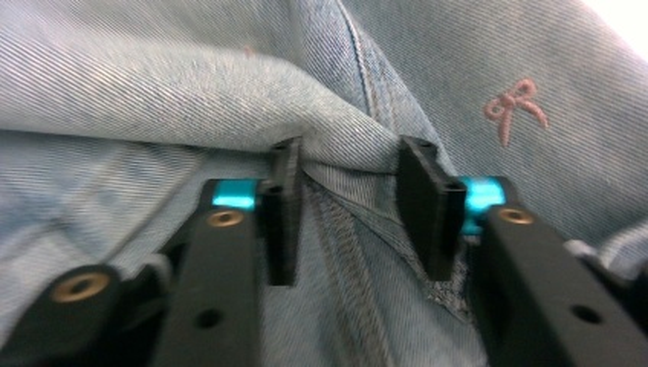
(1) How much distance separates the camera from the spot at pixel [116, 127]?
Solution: Its depth is about 0.095 m.
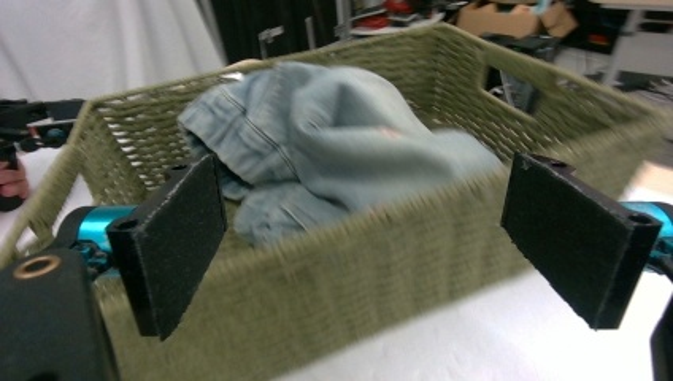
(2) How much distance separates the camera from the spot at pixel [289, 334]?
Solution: Its depth is about 0.200 m.
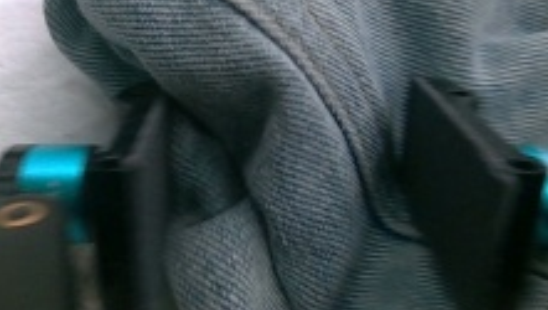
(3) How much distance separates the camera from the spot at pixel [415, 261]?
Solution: Its depth is about 0.092 m.
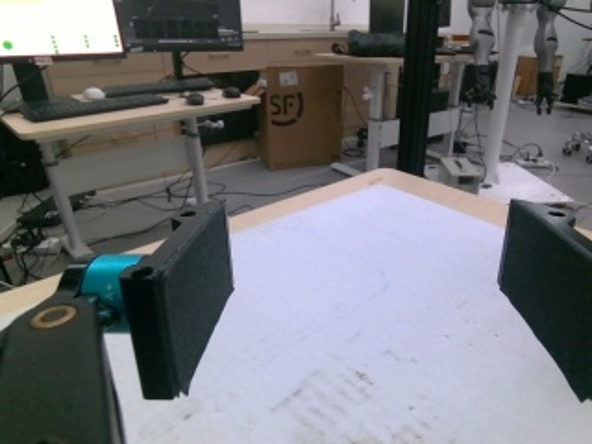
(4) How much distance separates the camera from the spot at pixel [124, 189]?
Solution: Its depth is about 2.496 m.
